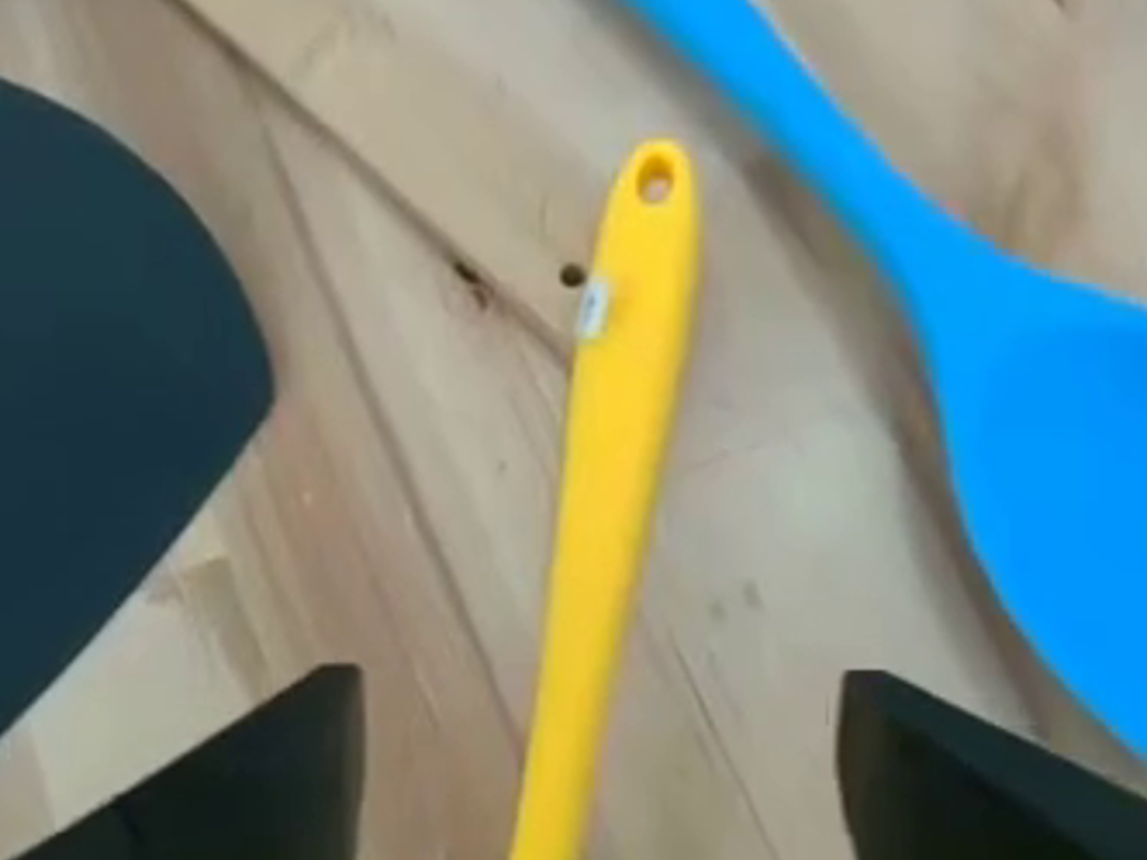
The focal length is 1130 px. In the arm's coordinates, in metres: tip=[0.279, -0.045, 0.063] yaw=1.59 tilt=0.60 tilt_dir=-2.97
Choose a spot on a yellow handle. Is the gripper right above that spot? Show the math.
Yellow handle: at (585, 554)
Spot straight below the gripper: (611, 739)
Offset right in the picture ≈ -0.003 m
Offset up in the picture ≈ 0.028 m
Picture right, in the arm's axes = (cos(yaw), sin(yaw)) = (cos(1.59), sin(1.59)) = (-0.019, 1.000)
Picture up, in the arm's axes = (-sin(yaw), cos(yaw)) = (-1.000, -0.019)
Move = offset right × picture right + offset up × picture up = -0.003 × (-0.019, 1.000) + 0.028 × (-1.000, -0.019) = (-0.028, -0.004) m
Goal = tip + move = (0.279, -0.045) + (-0.028, -0.004) = (0.251, -0.049) m
Distance to move = √((-0.028)² + (-0.004)²) = 0.028 m
Lined up (within 0.02 m)? 0.028 ≥ 0.02, so no
